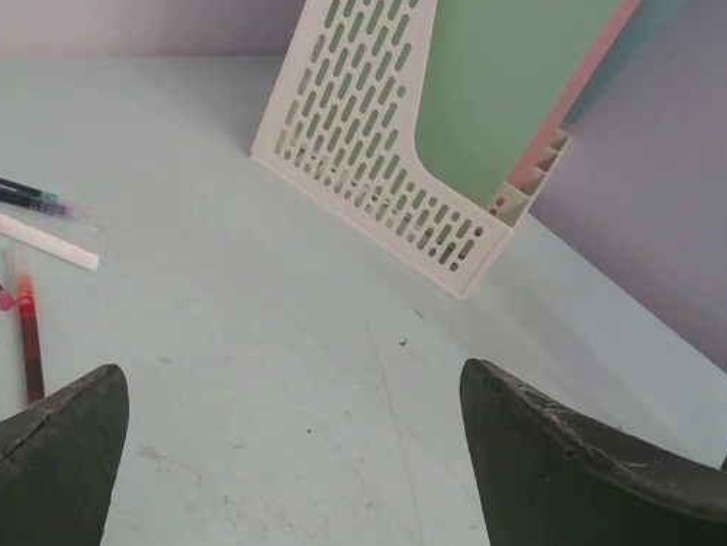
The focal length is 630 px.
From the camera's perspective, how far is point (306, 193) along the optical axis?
62.3 cm

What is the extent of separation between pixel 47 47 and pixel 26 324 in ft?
1.231

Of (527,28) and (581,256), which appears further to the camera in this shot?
(581,256)

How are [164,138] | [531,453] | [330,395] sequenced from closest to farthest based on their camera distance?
[531,453] → [330,395] → [164,138]

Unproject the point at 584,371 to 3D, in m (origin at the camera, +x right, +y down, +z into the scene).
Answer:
(0.205, 0.093, 0.606)

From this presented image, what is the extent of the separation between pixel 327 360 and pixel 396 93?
0.785 feet

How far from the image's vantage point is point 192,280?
0.466 meters

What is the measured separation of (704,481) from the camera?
3.18 inches

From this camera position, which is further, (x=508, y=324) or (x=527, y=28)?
(x=508, y=324)

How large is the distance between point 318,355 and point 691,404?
15.89 inches

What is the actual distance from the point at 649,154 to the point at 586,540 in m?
0.768

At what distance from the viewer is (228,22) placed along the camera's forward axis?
765mm

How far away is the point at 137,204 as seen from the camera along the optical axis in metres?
0.504

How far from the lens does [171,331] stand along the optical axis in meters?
0.421

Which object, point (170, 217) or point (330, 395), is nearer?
point (330, 395)

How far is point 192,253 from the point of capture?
488 millimetres

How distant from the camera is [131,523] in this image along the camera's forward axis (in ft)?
1.029

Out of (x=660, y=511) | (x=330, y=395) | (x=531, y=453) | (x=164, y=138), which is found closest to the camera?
(x=660, y=511)

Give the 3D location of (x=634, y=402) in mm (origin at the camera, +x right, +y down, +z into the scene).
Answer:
(250, 122, 604)

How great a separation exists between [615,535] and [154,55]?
758 millimetres

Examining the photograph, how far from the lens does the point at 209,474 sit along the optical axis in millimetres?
355

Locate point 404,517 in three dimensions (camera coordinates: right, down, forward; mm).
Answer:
(25, 156, 394)

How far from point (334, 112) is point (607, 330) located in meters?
0.365
